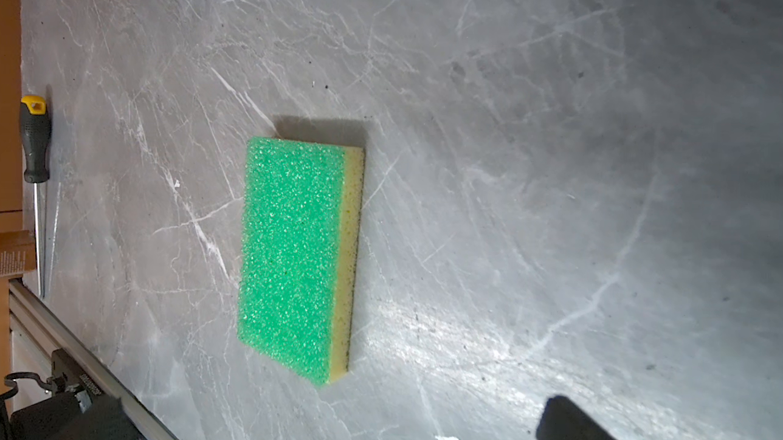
Need depth of the green sponge from the camera.
20.9 cm
From this vantage point, how far off is the screwdriver?
47.4 cm
longest dimension the green sponge
11.4 cm
